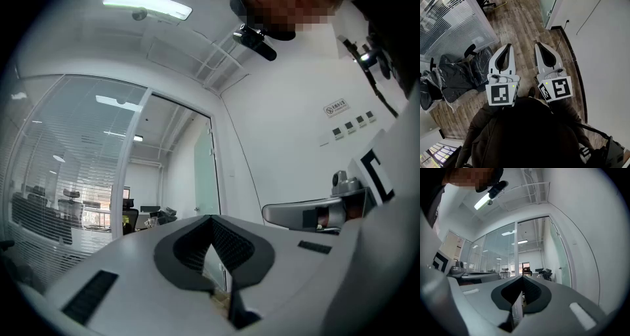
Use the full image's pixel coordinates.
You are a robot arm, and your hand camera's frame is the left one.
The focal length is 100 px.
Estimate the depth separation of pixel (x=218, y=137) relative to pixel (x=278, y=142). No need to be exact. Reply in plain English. Taking pixel (x=278, y=142) as the reference, pixel (x=218, y=137) is farther away by 49 cm.
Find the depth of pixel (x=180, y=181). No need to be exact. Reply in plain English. The distance between the lens and pixel (x=180, y=181) is 275 cm.
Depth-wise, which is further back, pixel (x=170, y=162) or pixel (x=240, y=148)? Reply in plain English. From the camera's viewpoint, the farther of pixel (x=170, y=162) and pixel (x=240, y=148) is pixel (x=170, y=162).
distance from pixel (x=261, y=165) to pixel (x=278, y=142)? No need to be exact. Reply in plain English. The distance of pixel (x=261, y=165) from pixel (x=278, y=142) is about 29 cm.
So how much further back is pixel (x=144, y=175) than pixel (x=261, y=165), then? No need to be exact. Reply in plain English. From the camera, pixel (x=144, y=175) is more distant than pixel (x=261, y=165) by 284 cm.
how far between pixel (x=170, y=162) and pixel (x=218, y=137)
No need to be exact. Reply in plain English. The distance separating pixel (x=170, y=162) and pixel (x=218, y=137) is roughly 309 cm.
